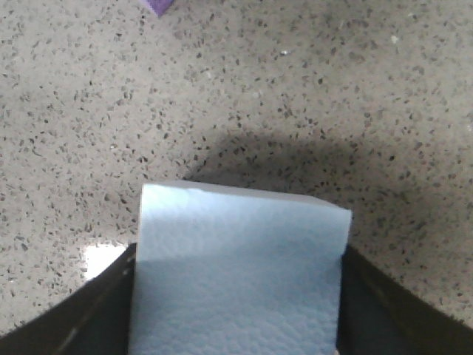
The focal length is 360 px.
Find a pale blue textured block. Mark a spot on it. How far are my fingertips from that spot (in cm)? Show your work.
Where the fingertips would meet: pixel (243, 268), depth ≈ 11.7 cm
Pale blue textured block: pixel (237, 276), depth ≈ 10.1 cm
Ahead = object depth - fingertip depth = 10.1 - 11.7 = -1.6 cm
Right of the fingertips ≈ -0.2 cm
Down from the fingertips ≈ -0.2 cm
Distance = √(ahead² + right² + down²) = √((-1.6)² + (-0.2)² + (-0.2)²) = 1.6 cm
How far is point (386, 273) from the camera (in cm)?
16.2
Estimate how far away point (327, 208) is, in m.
0.103
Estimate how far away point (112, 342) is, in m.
0.083
